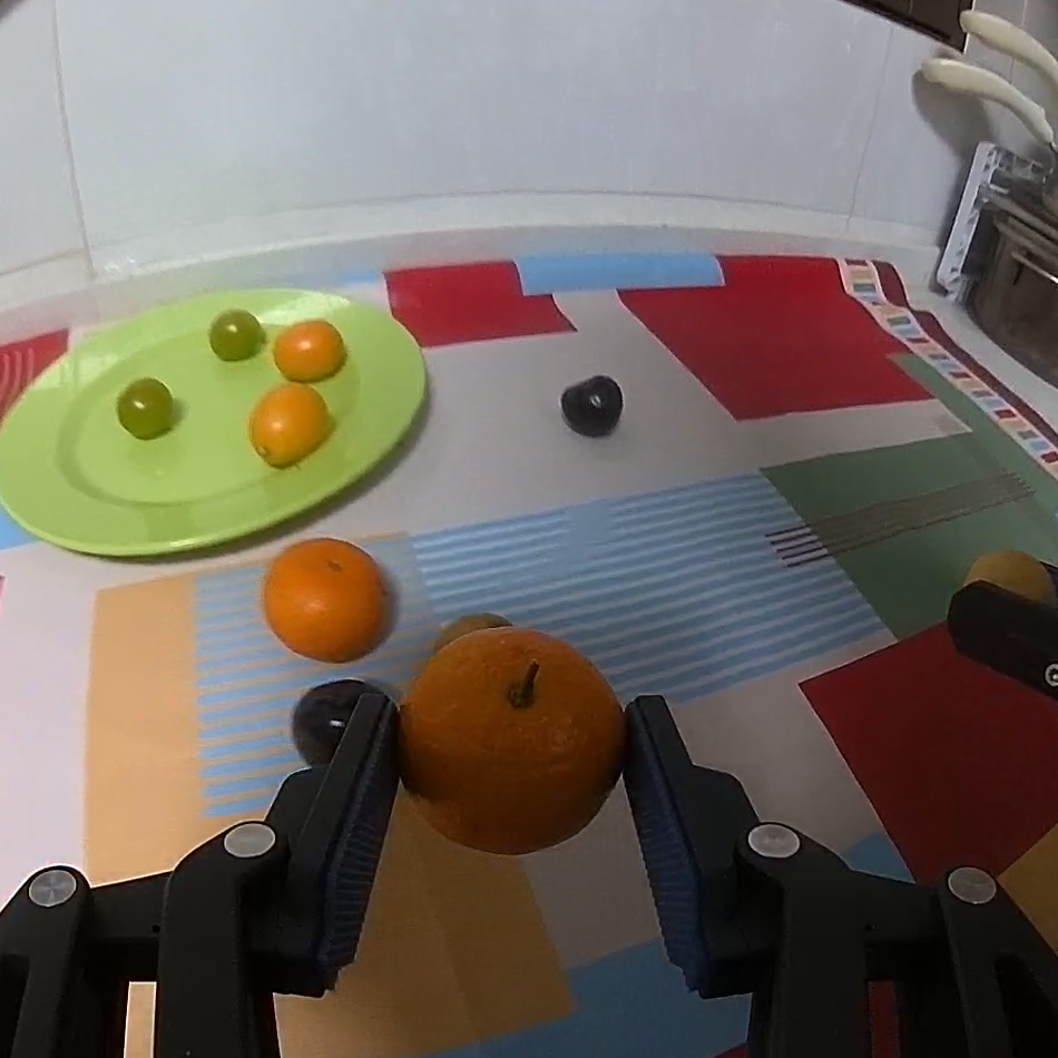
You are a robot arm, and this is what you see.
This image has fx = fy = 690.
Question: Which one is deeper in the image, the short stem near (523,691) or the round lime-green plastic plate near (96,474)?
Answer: round lime-green plastic plate

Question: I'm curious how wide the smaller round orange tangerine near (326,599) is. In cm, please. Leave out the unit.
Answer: 4.3

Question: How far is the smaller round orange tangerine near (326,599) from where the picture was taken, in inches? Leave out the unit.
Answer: 8.0

